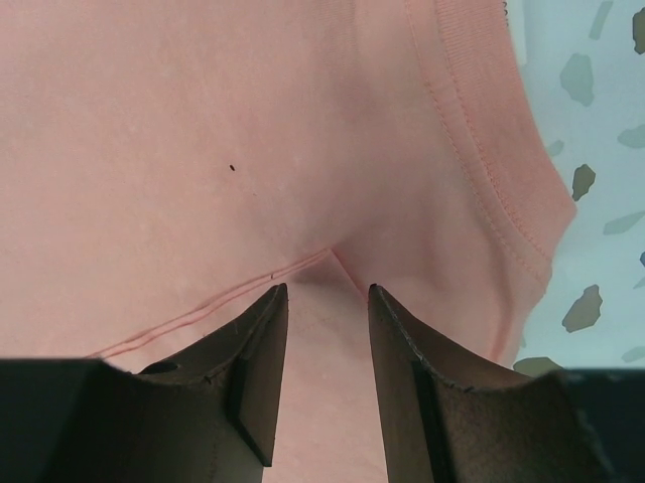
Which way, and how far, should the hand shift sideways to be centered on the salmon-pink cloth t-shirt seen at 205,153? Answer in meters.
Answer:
Roughly 0.047 meters left for the salmon-pink cloth t-shirt seen at 205,153.
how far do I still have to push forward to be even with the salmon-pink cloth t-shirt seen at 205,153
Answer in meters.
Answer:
Roughly 0.045 meters.
